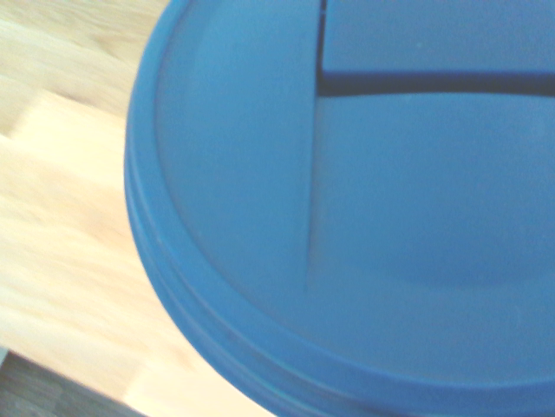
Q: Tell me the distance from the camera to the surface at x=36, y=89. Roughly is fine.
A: 46 centimeters
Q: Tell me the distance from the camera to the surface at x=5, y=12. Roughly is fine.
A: 49 centimeters
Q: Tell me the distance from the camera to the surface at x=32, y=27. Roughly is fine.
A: 49 centimeters
